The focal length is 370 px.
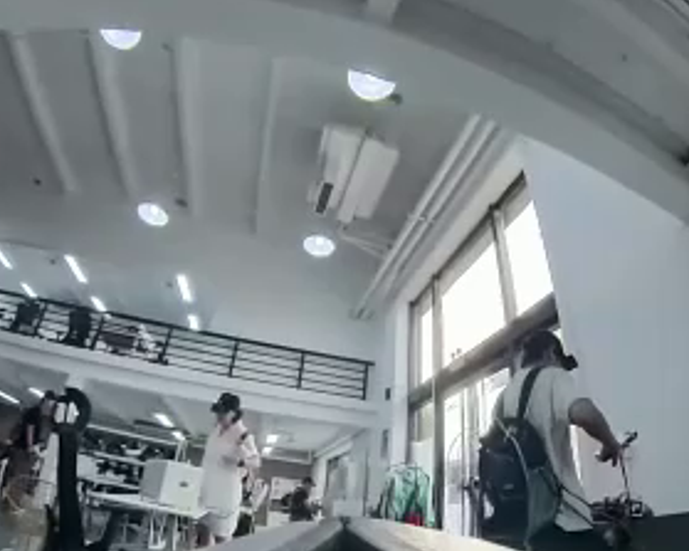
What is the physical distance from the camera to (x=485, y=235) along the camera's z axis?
5.508 metres

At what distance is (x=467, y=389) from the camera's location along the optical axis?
4.939m

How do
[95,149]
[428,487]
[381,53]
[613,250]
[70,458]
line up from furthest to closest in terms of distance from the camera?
[95,149]
[428,487]
[613,250]
[381,53]
[70,458]

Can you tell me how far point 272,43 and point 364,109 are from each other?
15.669 ft

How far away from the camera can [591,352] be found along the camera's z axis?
2.584 meters

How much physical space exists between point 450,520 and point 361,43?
5323mm

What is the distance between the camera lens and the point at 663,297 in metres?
2.068

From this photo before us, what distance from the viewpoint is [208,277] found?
26.940ft

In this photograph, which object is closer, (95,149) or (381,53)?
(381,53)

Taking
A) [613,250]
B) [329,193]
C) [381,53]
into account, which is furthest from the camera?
[329,193]

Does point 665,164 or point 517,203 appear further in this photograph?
point 517,203

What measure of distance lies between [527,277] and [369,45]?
11.813 feet

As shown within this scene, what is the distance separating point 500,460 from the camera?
1.410m

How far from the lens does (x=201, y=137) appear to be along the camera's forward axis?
690.6 cm

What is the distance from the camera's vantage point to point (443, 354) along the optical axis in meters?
5.884

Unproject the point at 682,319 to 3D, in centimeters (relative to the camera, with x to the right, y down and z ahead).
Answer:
(213.9, 21.0, 187.6)

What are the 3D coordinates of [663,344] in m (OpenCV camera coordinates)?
(2.087, 0.386, 1.978)

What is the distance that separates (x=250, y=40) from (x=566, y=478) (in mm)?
2259

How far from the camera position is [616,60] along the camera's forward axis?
1.594 meters

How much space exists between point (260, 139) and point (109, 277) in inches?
190.57

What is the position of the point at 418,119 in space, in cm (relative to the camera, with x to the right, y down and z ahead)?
(117.6, -251.5, 583.8)

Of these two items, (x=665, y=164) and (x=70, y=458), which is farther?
(x=665, y=164)

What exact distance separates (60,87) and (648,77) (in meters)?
8.615
